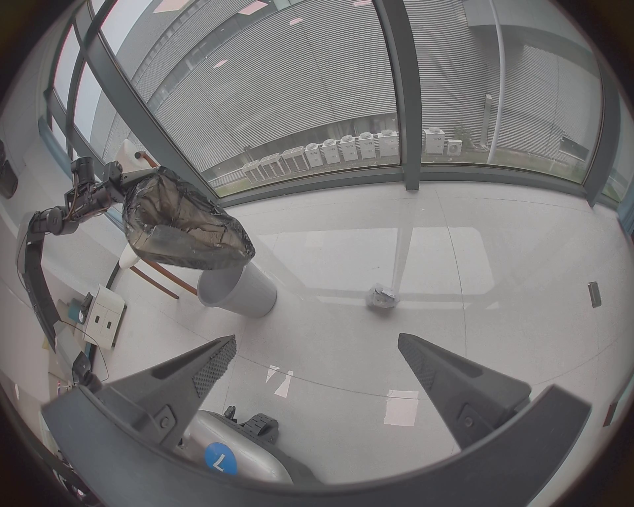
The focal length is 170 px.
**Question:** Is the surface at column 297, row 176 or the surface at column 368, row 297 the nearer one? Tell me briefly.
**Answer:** Going with the surface at column 368, row 297.

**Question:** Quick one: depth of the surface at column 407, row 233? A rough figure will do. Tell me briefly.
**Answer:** About 63 cm.

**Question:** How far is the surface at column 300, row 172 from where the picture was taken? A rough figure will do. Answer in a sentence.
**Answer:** I'd say 99 cm.

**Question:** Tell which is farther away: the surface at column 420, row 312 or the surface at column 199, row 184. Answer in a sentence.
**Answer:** The surface at column 199, row 184 lies farther out.

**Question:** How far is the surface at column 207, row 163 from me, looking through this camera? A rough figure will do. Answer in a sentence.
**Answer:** It's 100 cm away.

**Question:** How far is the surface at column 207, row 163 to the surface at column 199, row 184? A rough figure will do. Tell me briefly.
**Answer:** Best guess: 20 cm.

